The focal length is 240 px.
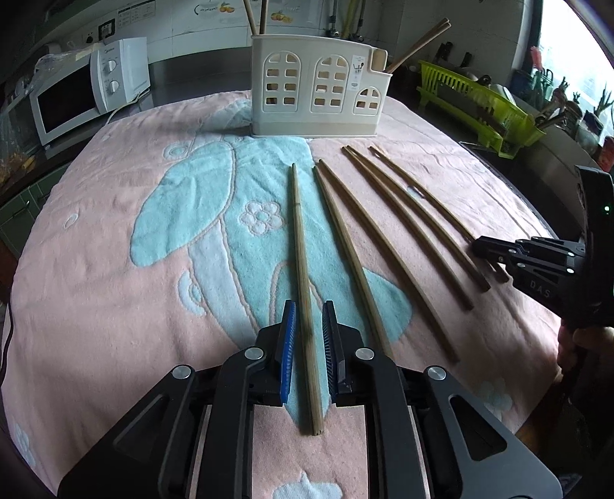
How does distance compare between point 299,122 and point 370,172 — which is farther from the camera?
point 299,122

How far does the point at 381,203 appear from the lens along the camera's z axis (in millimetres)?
226

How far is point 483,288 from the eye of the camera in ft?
0.563

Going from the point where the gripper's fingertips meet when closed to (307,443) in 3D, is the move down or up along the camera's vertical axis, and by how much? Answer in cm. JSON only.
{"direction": "down", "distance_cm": 7.0}

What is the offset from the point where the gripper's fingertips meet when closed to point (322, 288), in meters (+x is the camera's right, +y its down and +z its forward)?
(0.009, -0.007, 0.029)

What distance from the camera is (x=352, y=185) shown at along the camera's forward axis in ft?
0.781

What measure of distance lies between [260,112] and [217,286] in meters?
0.230

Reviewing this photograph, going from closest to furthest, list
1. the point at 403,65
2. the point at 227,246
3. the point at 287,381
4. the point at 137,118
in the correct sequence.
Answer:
the point at 287,381, the point at 227,246, the point at 137,118, the point at 403,65

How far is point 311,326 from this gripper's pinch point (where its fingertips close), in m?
0.018

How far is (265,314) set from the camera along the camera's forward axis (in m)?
0.144

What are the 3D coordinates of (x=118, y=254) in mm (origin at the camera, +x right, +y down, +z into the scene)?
(-161, 5, 152)

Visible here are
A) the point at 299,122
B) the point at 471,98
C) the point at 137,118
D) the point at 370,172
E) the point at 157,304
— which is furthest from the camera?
the point at 471,98

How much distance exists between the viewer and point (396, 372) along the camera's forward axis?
0.065 m

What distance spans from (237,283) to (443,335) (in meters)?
0.149

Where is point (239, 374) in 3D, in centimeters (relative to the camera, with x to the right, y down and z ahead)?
(-2.2, 4.0, 6.5)

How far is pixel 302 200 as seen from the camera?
21.4 cm

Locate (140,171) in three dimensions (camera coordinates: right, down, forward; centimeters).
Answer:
(-20.8, -9.5, 22.6)

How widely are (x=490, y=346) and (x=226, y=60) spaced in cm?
118.5

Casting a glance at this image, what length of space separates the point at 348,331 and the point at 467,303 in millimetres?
131

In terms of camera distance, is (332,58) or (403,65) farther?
(403,65)

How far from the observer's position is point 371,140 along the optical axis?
31.7 centimetres

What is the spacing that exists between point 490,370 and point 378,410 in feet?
0.486

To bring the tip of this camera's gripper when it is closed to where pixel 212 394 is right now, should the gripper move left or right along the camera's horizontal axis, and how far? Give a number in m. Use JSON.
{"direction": "left", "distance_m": 0.032}

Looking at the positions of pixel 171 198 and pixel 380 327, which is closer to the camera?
pixel 380 327

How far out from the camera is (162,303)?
135 millimetres

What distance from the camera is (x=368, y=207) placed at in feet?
0.723

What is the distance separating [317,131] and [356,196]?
0.136 meters
